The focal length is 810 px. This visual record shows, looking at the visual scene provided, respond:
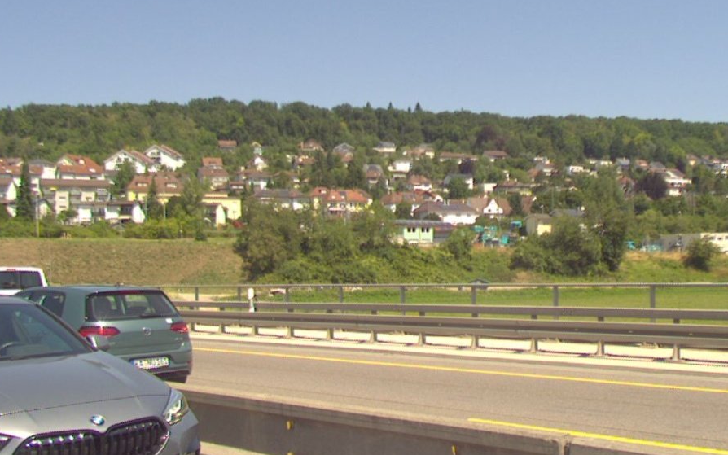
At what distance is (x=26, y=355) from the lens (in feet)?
20.4

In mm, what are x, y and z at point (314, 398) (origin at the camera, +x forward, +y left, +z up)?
(10265, 624, -2115)

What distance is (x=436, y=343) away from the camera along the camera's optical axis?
1686 centimetres

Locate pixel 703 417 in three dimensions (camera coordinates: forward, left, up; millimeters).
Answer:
(8441, -3621, -1970)

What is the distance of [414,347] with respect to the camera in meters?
16.3

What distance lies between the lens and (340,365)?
46.6ft

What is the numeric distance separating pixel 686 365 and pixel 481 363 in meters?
3.48

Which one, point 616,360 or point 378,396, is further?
point 616,360

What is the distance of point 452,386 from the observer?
442 inches

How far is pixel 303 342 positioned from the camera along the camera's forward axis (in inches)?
731

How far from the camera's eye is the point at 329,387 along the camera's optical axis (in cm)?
1136

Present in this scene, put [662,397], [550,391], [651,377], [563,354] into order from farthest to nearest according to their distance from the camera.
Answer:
1. [563,354]
2. [651,377]
3. [550,391]
4. [662,397]

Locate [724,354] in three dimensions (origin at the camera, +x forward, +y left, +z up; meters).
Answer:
(13.27, -6.03, -2.07)

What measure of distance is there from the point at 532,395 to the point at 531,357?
4225mm

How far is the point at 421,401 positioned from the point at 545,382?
2.47 m

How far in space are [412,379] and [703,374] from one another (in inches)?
169

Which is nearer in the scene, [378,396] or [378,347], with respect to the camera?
[378,396]

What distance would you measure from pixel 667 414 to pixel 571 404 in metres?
1.25

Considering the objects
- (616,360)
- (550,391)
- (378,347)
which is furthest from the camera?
(378,347)

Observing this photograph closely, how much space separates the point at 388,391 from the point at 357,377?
186 centimetres

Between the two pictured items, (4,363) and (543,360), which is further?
(543,360)

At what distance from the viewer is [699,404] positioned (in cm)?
925

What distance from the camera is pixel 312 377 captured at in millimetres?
12559
